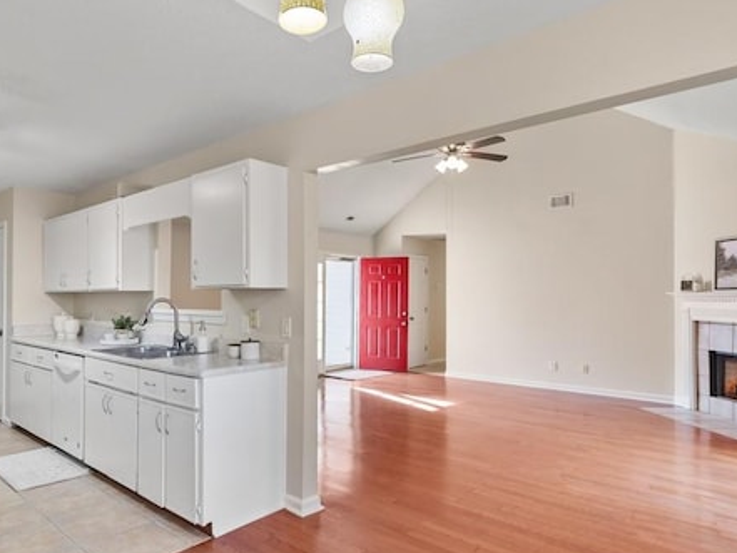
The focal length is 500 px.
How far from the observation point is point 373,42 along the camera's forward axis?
4.05 ft

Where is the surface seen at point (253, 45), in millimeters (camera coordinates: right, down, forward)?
(-522, -1020, 2222)

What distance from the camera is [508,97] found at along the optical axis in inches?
89.2

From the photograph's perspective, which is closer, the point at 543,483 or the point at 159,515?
the point at 159,515

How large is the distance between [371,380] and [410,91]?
5751mm

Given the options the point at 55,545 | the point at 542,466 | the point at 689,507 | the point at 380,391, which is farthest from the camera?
the point at 380,391

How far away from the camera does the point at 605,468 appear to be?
3.98 meters

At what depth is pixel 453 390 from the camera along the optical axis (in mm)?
7030

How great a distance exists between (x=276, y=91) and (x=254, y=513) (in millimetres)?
2380

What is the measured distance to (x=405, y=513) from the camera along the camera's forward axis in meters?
2.98

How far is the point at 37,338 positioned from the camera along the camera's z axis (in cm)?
451

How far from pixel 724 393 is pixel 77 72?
22.1 ft

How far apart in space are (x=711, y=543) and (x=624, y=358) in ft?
13.6

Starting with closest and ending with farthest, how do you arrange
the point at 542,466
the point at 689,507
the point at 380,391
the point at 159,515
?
the point at 159,515 < the point at 689,507 < the point at 542,466 < the point at 380,391

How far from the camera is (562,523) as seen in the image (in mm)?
2960

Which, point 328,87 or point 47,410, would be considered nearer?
point 328,87

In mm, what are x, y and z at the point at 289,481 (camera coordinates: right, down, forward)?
(-490, 1269, 2968)

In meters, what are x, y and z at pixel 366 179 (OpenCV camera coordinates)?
(-0.07, -1.43, 7.62)

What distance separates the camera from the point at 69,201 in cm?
505

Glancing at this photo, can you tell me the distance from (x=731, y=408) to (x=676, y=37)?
16.8ft

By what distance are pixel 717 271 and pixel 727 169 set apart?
3.52ft

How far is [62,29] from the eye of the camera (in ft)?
6.46

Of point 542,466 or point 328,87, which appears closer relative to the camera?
point 328,87
